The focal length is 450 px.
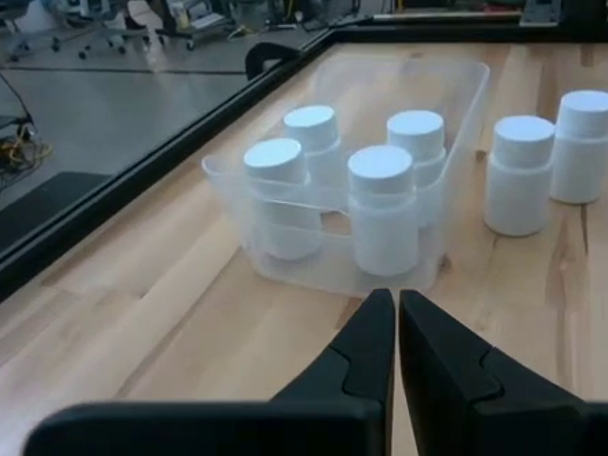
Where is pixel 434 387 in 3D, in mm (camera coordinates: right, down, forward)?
(21, 26, 71)

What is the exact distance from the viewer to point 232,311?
0.897ft

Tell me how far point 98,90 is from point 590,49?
2978mm

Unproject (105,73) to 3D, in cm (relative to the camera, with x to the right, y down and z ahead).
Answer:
(-134.2, -105.6, 322.5)

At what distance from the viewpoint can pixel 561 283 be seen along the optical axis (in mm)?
243

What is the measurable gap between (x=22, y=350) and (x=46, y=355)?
1.7cm

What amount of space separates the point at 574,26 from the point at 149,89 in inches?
105.29

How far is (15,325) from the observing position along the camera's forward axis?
0.972 ft

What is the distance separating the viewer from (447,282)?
0.261 meters

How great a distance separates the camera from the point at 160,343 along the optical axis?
10.36 inches

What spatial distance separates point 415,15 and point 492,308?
1.927 feet

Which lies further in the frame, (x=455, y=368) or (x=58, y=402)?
(x=58, y=402)

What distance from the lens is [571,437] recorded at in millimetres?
34

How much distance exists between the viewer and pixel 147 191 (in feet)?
1.345

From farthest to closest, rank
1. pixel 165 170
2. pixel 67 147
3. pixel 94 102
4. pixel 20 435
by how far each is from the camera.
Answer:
pixel 94 102
pixel 67 147
pixel 165 170
pixel 20 435

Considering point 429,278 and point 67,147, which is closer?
point 429,278

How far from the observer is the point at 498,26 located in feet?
1.965

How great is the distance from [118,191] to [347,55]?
40.0 cm

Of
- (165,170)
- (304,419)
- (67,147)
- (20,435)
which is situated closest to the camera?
(304,419)

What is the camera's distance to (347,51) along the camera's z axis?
2.162 ft

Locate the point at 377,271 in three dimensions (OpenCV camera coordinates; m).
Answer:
(0.043, 0.025, 0.256)

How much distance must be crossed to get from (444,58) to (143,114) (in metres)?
2.222

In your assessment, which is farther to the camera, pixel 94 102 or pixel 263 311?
pixel 94 102
